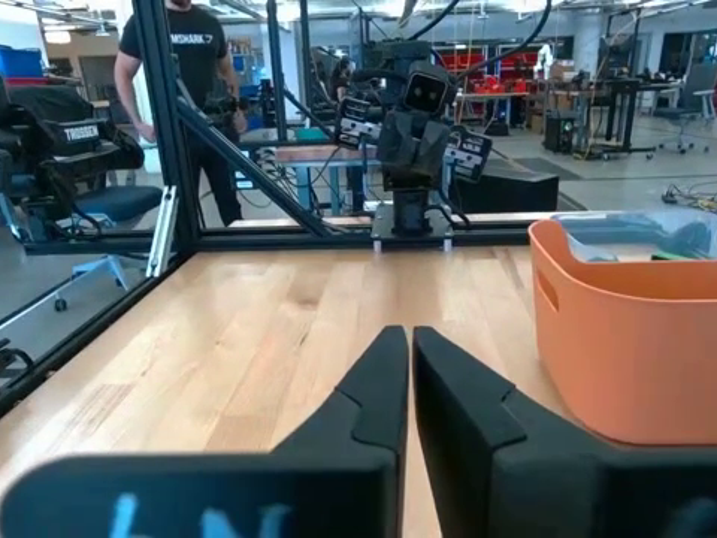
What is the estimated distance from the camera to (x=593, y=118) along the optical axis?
208.85 inches

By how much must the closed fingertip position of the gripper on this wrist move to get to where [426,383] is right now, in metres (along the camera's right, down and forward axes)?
(0.000, 0.004, -0.017)

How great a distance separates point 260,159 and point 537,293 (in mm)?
1774

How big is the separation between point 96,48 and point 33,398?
4.702m

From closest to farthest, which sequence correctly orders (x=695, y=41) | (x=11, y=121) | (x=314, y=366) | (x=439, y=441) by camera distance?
(x=439, y=441), (x=314, y=366), (x=11, y=121), (x=695, y=41)

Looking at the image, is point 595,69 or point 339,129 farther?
point 595,69

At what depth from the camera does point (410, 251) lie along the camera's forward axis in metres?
0.722

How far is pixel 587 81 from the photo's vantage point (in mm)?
4995

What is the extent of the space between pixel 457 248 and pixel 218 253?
1.214 ft

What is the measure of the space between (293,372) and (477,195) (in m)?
2.328

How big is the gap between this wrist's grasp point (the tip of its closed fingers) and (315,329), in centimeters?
40.4

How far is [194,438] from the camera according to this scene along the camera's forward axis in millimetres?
353

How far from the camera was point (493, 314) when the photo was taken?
519 millimetres

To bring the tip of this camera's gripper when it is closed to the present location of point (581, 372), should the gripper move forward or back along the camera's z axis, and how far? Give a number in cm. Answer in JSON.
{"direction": "forward", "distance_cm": 22.4}

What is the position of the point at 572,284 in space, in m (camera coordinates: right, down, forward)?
(0.141, 0.010, 0.313)

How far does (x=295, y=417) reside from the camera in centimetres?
37.0

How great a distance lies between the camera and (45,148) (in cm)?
73.8

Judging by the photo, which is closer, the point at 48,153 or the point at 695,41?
the point at 48,153

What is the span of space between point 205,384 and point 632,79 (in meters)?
5.742

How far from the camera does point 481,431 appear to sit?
6.5 cm

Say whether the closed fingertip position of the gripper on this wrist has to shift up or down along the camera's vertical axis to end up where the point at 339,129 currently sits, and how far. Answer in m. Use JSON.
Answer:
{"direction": "up", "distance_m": 0.185}

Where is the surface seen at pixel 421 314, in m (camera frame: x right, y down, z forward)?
(0.070, 0.050, 0.528)

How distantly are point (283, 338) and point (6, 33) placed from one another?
492.6 cm

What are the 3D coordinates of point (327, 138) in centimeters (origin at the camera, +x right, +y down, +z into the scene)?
(-12.7, -55.1, 203.0)

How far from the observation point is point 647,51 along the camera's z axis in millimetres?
4812

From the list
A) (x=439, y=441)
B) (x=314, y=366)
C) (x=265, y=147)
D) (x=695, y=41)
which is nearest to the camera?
(x=439, y=441)

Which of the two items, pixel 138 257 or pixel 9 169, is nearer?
pixel 9 169
